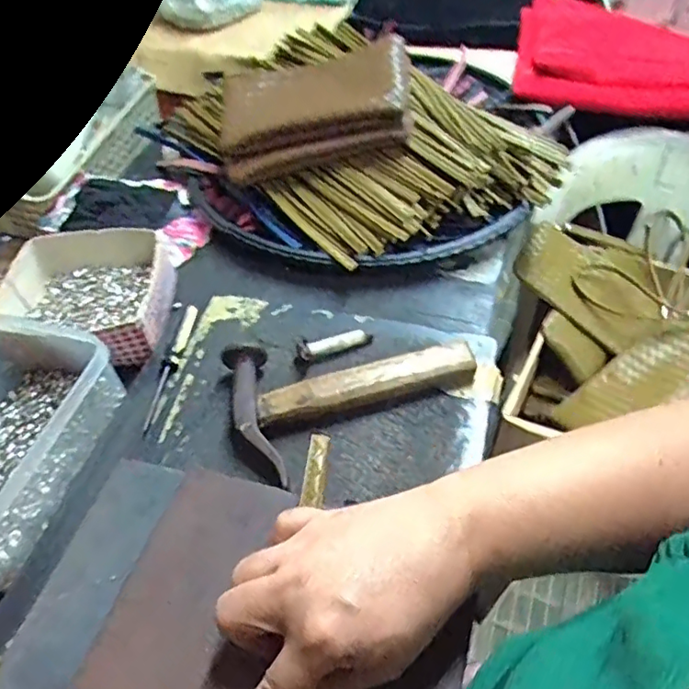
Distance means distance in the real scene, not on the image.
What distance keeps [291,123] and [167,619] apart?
0.47 meters

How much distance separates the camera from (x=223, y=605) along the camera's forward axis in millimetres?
253

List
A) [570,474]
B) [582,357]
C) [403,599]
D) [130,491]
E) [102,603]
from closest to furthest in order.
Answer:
[403,599], [570,474], [102,603], [130,491], [582,357]

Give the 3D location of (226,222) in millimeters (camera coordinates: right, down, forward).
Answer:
(-131, -135, 628)

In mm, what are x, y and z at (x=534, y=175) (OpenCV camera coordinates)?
(203, -180, 605)

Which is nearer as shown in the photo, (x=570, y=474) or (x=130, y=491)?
(x=570, y=474)

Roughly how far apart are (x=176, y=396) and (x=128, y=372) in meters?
0.07

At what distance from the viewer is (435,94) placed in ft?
2.08

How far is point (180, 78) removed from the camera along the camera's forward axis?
37.33 inches

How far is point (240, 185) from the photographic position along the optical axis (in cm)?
62.9

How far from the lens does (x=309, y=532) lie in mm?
270

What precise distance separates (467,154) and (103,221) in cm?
41.7

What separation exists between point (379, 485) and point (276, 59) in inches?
22.27

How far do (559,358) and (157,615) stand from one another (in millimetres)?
569

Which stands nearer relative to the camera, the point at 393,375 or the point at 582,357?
the point at 393,375

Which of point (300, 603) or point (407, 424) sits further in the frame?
point (407, 424)

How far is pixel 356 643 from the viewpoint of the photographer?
22.7 centimetres

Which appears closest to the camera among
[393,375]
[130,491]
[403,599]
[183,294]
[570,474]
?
[403,599]

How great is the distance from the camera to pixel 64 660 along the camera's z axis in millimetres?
290

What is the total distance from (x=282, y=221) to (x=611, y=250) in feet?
1.48

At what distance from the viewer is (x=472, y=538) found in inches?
9.54

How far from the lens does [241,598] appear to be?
0.824 feet

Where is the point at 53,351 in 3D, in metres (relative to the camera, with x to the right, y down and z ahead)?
(-0.253, 0.006, 0.491)
